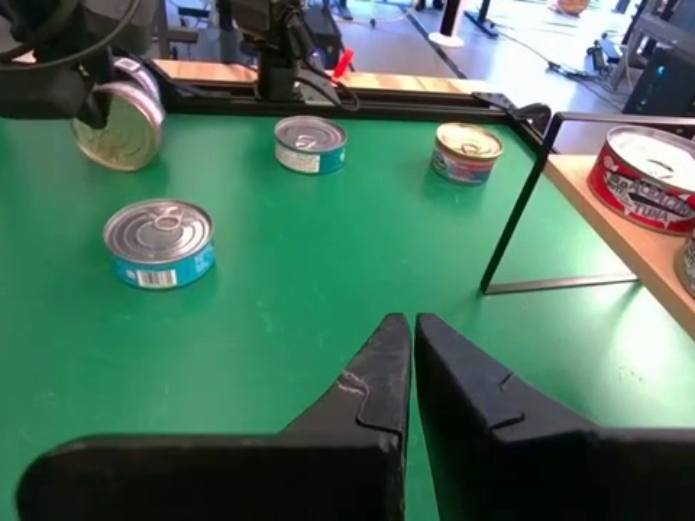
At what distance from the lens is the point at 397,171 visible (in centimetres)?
58.5

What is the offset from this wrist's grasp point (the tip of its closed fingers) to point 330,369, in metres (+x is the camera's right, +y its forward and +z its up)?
(-0.029, 0.248, -0.064)

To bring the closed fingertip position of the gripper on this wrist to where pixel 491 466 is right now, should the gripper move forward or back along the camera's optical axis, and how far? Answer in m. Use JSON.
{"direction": "back", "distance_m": 0.050}

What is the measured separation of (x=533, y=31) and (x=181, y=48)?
2.99 meters

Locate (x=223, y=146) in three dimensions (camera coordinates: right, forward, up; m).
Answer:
(-0.148, 0.578, 0.137)

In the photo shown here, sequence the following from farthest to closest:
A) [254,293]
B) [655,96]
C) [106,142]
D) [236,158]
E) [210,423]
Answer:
[655,96]
[236,158]
[106,142]
[254,293]
[210,423]

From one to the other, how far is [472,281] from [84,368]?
327 mm

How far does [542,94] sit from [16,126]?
333.7 centimetres

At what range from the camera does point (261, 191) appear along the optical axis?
519 millimetres

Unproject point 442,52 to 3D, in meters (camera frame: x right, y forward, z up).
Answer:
(0.741, 3.622, 1.619)

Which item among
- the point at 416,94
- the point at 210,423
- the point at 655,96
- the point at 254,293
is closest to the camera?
the point at 210,423

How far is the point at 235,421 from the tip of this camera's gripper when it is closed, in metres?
0.24

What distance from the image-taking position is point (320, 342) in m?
0.38

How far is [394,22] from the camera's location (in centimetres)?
408.2

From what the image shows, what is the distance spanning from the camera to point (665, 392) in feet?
1.23

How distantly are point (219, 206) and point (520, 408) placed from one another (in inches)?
18.10

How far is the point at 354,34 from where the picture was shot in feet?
12.14

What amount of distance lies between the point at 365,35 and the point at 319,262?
3.72 meters

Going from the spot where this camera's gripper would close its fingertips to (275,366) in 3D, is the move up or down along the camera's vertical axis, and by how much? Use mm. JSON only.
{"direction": "down", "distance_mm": 60}

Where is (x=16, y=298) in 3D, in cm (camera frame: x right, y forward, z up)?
(-25.1, 37.3, -2.9)

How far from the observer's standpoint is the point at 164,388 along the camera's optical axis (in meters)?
0.33

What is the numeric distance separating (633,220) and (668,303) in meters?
0.06

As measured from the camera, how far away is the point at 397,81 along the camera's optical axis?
80.3 centimetres

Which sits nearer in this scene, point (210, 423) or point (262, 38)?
point (210, 423)

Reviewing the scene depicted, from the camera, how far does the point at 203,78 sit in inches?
26.71

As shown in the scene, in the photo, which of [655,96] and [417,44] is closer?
[655,96]

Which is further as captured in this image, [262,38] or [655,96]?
[655,96]
